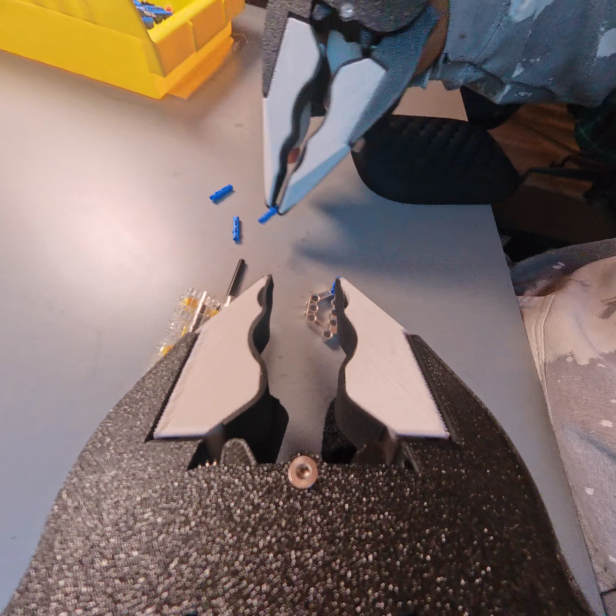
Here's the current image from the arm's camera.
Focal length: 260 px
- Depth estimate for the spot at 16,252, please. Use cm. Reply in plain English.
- The distance from the camera to the spot at 16,252 is 17.9 centimeters.
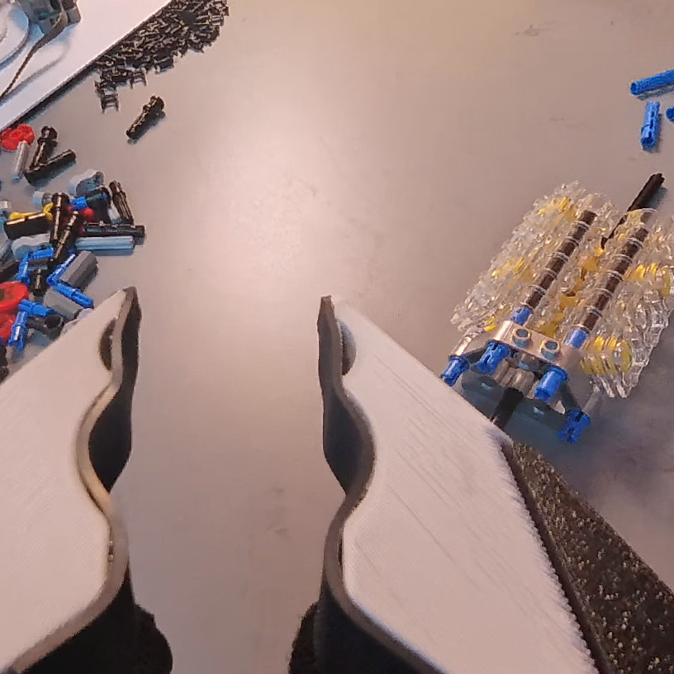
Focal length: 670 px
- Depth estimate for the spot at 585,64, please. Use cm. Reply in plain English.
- The distance from the camera to the spot at 585,64 is 31.8 centimeters.
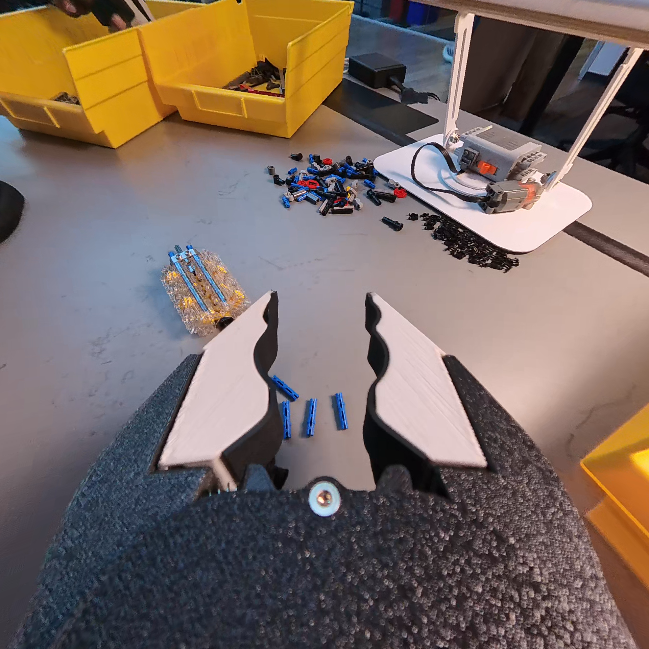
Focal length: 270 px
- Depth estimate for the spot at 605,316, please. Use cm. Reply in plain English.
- The distance from the camera to the spot at 605,316 is 23.0 centimeters.
